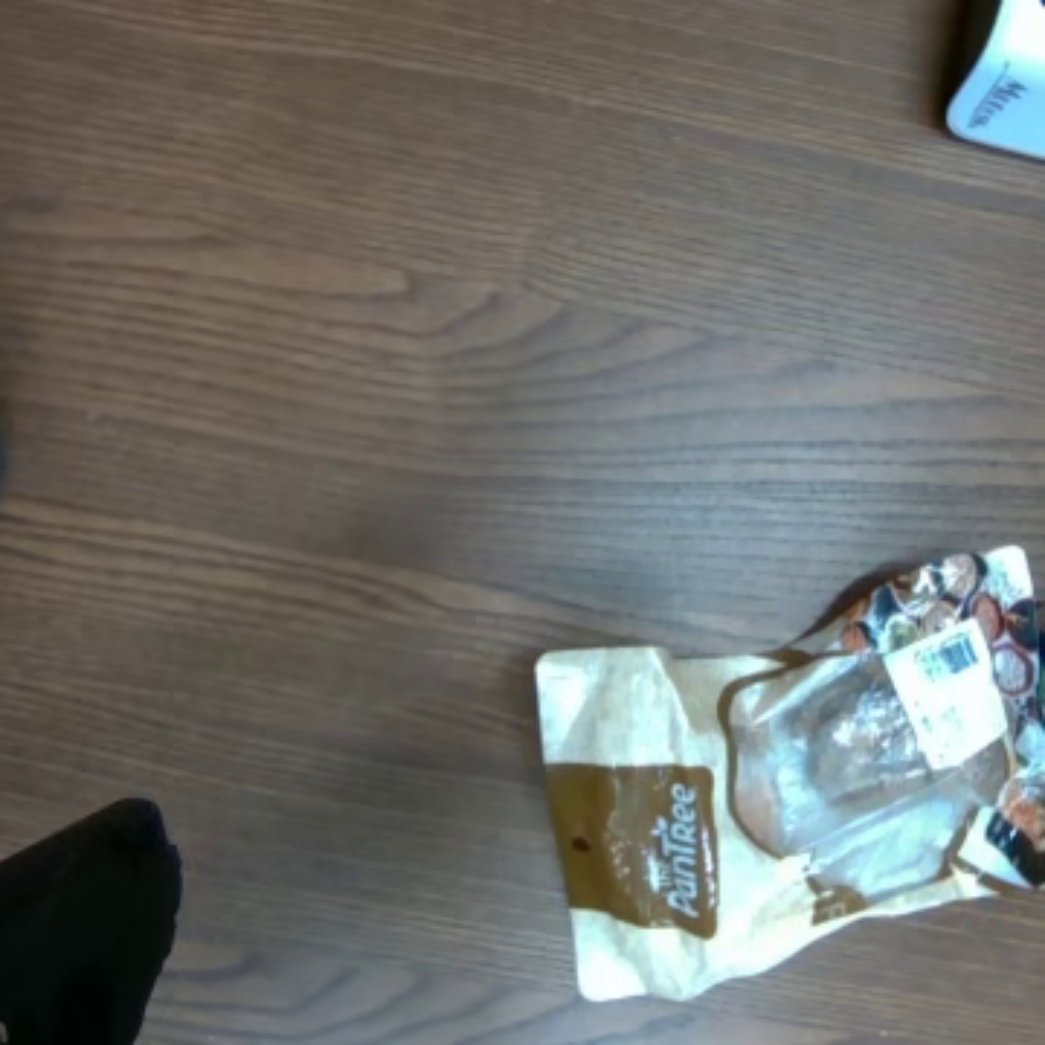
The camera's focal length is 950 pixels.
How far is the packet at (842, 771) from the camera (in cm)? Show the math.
Physical size ≈ 19.8 cm
Opposite edges: (559, 840), (1039, 725)
Size in the image = √((1039 − 559)² + (840 − 725)²) = 494 px
Depth = focal length × physical size / size in the image = 950 × 19.8 / 494 = 38.1 cm
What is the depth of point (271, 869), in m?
0.382
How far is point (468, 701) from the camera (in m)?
0.392
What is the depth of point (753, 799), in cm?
37.3
